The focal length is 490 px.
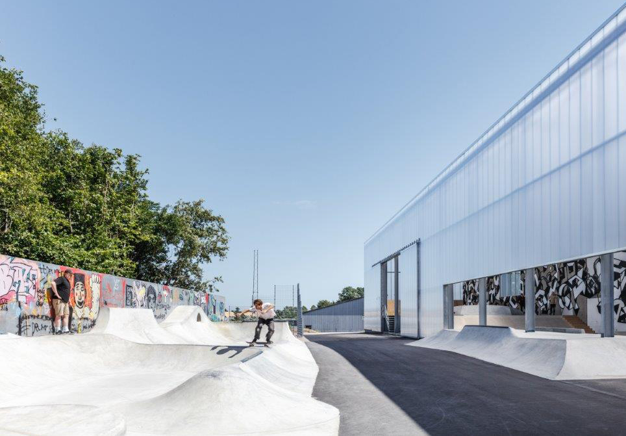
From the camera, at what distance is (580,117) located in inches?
645

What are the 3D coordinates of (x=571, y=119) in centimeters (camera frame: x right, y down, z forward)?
(888, -336, 1691)

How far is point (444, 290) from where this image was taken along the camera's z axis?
2955 centimetres

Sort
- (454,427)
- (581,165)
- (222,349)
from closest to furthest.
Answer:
(454,427) < (222,349) < (581,165)

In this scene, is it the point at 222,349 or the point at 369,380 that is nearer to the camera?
the point at 369,380

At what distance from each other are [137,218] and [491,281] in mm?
33805

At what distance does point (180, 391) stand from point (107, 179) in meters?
32.7

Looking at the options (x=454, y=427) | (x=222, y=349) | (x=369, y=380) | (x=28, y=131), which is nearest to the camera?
(x=454, y=427)

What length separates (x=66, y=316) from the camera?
14969 millimetres

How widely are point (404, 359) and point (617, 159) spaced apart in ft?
29.5

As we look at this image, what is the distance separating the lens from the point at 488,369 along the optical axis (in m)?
13.8

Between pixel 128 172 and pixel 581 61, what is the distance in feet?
109

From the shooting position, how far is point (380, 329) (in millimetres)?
46000

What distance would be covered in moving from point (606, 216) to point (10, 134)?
84.4ft

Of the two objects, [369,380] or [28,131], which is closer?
[369,380]

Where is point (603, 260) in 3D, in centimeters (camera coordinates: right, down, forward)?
(926, 137, 1571)

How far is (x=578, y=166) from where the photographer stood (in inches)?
645

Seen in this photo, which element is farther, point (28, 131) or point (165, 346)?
point (28, 131)

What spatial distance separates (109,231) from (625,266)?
33.7 metres

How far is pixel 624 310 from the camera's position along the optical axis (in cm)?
2808

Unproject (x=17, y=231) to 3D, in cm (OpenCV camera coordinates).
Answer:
(-1658, 76, 2762)

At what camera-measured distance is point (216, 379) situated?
724 centimetres

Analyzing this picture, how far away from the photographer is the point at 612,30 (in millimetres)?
15141
